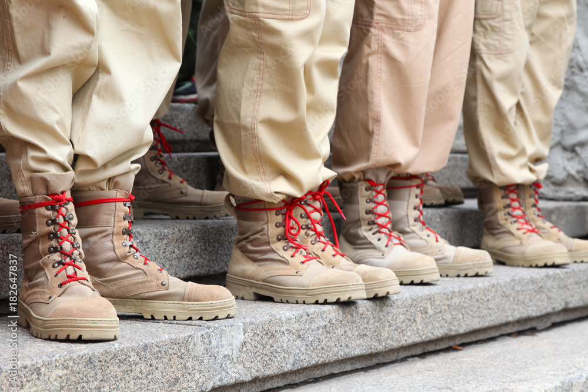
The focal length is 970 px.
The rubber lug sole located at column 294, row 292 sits 1.9m from the camera.
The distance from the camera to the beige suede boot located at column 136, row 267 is 1.7m.
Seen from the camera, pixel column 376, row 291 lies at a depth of 1.9m.
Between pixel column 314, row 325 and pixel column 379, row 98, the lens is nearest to pixel column 314, row 325.
